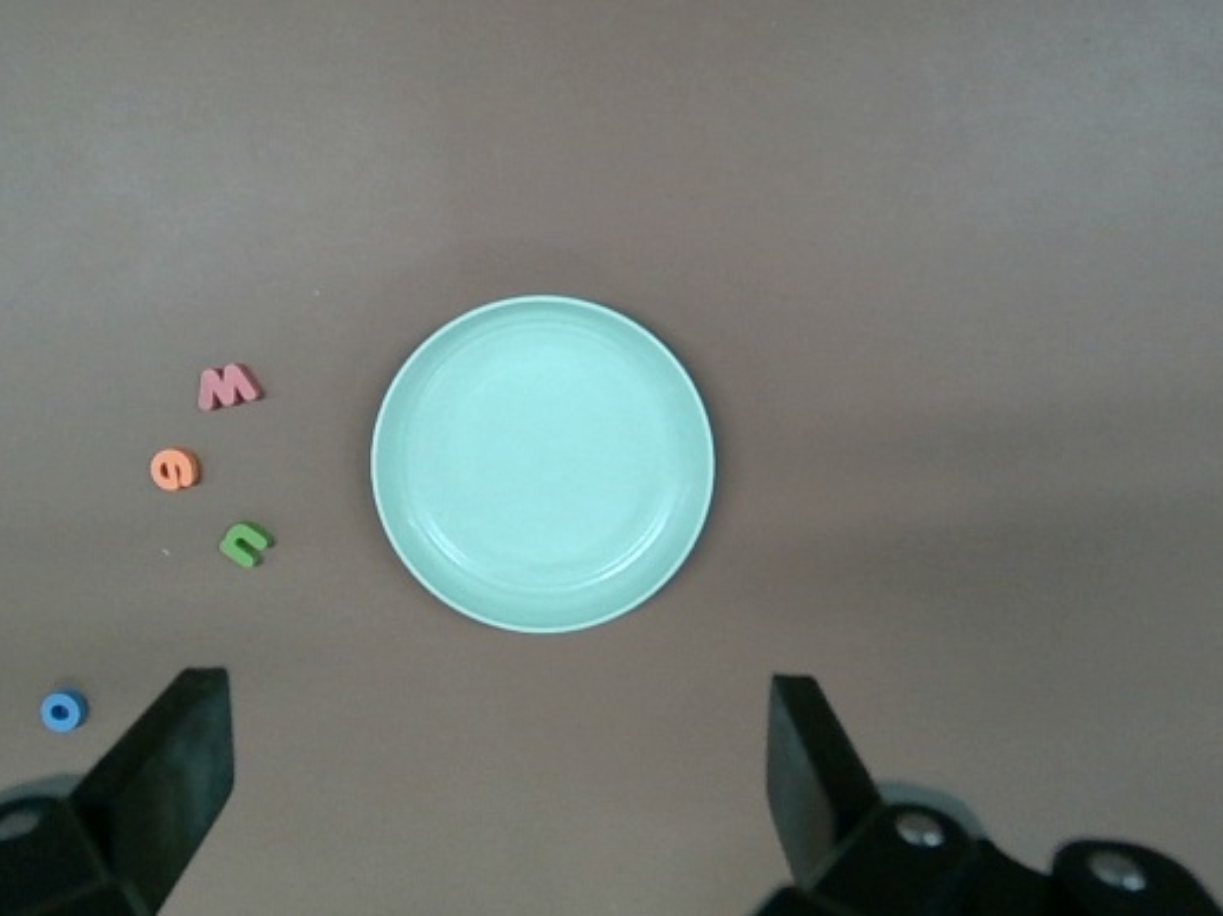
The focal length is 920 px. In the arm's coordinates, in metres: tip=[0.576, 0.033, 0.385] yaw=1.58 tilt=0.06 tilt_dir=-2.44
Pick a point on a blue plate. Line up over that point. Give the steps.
Blue plate: pixel (544, 442)
Going straight down, the gripper lands at: (567, 416)
Error right in the image ~ -0.014 m
Error up in the image ~ -0.016 m
Image right, in the arm's axes = (cos(yaw), sin(yaw)) = (cos(1.58), sin(1.58)) = (-0.009, 1.000)
Image up, in the arm's axes = (-sin(yaw), cos(yaw)) = (-1.000, -0.009)
Move = error right * image right + error up * image up = -0.014 * (-0.009, 1.000) + (-0.016) * (-1.000, -0.009) = (0.016, -0.014) m
Goal = tip + move = (0.576, 0.033) + (0.016, -0.014) = (0.592, 0.019) m
Length of the move = sqrt(0.016**2 + (-0.014)**2) = 0.021 m
Lined up before moving (within 0.02 m)? 0.021 >= 0.02, so no
